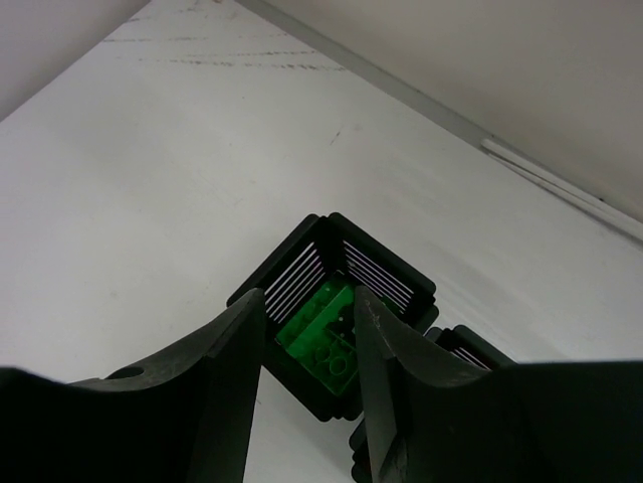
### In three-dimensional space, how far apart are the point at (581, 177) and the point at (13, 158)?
Looks like 53.2 cm.

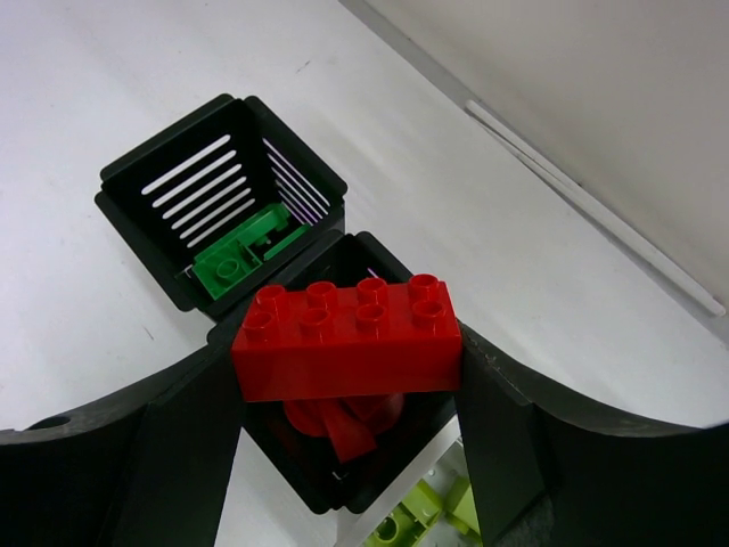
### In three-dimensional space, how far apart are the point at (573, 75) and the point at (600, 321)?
Looks like 16.3 cm.

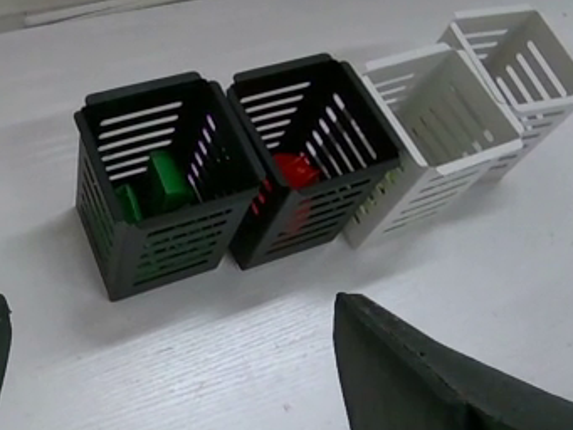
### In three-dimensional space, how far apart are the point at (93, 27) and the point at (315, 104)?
Looks like 19.8 cm.

